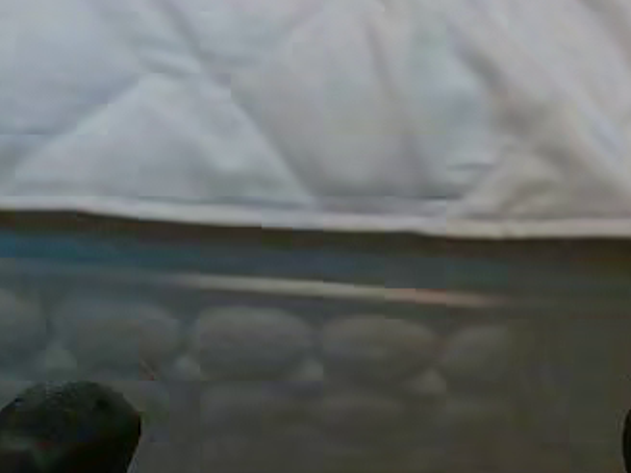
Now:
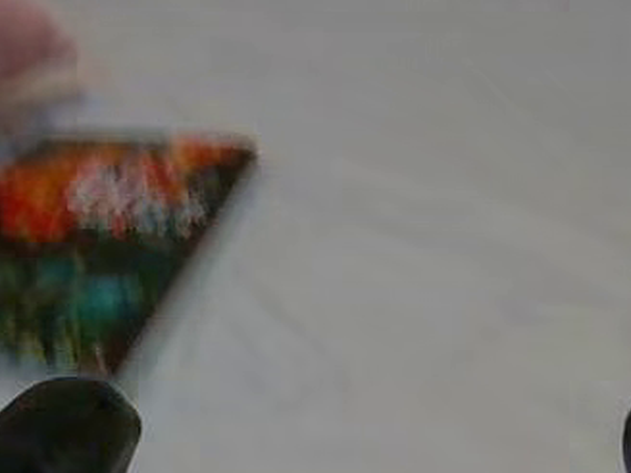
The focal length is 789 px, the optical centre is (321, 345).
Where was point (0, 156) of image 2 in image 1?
out of view
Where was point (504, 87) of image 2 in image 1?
out of view
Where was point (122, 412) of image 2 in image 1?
on the gripper
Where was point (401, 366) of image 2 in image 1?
out of view
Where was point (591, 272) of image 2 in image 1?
out of view
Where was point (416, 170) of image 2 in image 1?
out of view
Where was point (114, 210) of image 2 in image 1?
out of view
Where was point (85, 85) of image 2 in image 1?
out of view
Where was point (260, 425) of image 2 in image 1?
out of view
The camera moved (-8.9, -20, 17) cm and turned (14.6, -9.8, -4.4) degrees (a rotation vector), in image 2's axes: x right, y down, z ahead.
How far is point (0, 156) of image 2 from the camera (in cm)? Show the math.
Same point in image 1: out of view, so can't triangulate
Depth by eye ~ 45.1 cm
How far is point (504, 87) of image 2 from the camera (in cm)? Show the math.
Same point in image 1: out of view, so can't triangulate
Depth by eye ~ 57.3 cm
